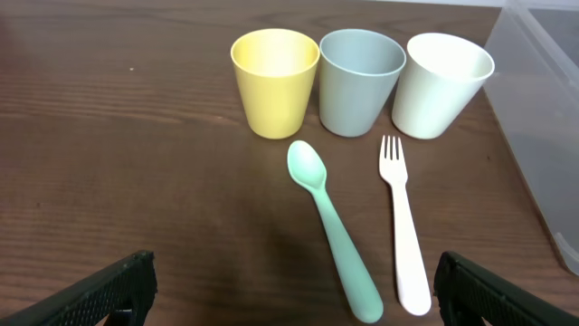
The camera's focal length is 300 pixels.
Would the NumPy slice img[:, img.shape[1] // 2:] include the pale round cup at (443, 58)? -> yes
Annotating this image, I draw a line starting at the pale round cup and ending at the gripper. Does it head left or right? -> left
